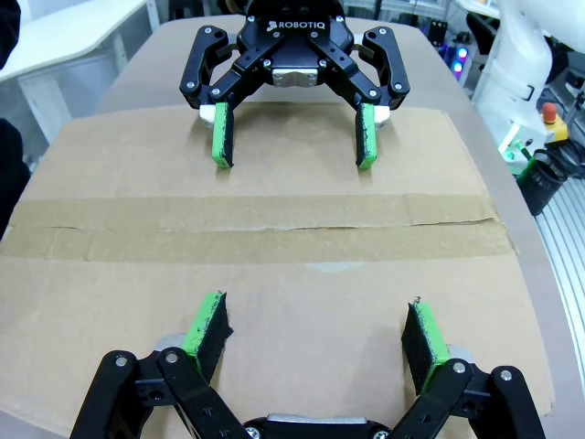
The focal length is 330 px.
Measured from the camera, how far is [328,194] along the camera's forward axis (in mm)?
202

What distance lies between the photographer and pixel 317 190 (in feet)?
0.667

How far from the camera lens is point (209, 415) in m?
0.072

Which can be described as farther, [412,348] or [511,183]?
[511,183]

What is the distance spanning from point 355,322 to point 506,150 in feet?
1.951

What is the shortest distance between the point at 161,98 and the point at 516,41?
592mm

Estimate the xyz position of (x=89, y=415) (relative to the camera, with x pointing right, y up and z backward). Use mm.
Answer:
(-53, -50, -65)

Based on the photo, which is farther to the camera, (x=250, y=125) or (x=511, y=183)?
(x=511, y=183)

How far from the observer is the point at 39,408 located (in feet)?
0.378

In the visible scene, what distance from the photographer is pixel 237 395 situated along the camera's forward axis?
0.438 ft

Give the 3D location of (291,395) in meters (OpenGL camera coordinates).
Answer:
(-0.001, -0.076, -0.134)

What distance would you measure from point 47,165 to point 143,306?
6.50 inches

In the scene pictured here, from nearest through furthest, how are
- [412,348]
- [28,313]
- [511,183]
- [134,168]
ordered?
[412,348] → [28,313] → [134,168] → [511,183]

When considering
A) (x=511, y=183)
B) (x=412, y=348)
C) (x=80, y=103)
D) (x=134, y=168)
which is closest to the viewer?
(x=412, y=348)

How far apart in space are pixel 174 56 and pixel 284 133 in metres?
0.425

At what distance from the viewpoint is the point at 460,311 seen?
0.155 meters

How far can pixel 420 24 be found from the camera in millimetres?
1356

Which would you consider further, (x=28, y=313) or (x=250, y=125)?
(x=250, y=125)

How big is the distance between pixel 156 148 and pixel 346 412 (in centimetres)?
20.9

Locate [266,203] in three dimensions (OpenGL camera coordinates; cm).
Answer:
(-1.6, 1.2, -19.7)

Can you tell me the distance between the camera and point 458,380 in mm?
83

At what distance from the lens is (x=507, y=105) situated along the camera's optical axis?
19.61 inches

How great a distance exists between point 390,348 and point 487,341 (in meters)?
0.054
